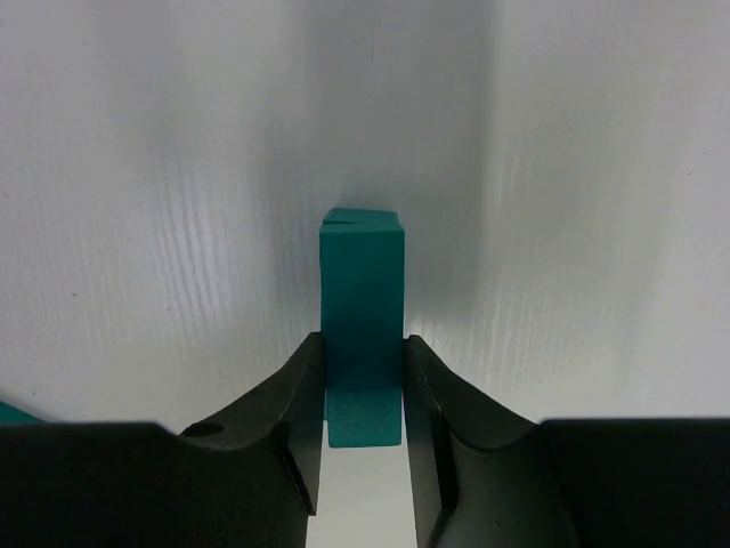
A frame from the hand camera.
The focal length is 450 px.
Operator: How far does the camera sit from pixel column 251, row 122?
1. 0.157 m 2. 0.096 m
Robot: 1.
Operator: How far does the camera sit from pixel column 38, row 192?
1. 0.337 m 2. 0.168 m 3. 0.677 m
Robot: 2.
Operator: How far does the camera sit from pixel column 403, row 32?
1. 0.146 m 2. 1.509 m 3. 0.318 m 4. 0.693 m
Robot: 1.
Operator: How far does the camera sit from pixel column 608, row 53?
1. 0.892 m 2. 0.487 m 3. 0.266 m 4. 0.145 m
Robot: 4.
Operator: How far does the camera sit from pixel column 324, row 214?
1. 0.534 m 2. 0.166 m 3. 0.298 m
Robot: 2.
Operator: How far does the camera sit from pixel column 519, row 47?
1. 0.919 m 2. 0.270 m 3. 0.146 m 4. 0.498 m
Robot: 3.
